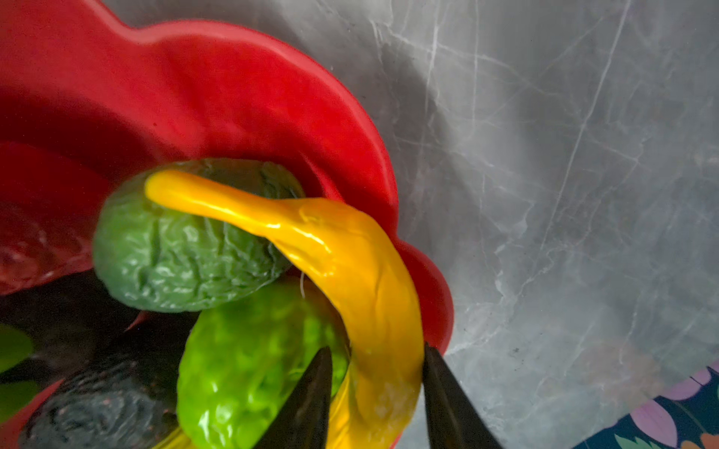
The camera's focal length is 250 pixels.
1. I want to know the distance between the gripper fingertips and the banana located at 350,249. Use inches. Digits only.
1.9
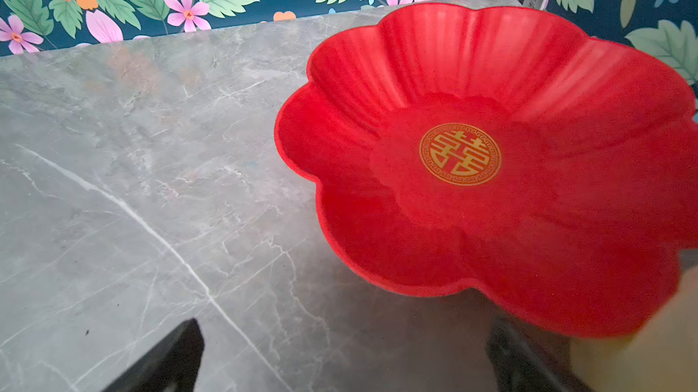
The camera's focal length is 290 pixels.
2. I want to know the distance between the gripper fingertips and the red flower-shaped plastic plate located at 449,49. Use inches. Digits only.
9.4
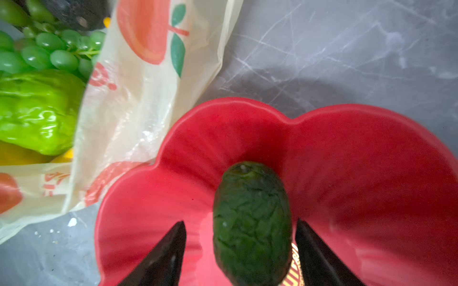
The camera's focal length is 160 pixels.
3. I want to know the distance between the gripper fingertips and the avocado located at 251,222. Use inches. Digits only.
0.7
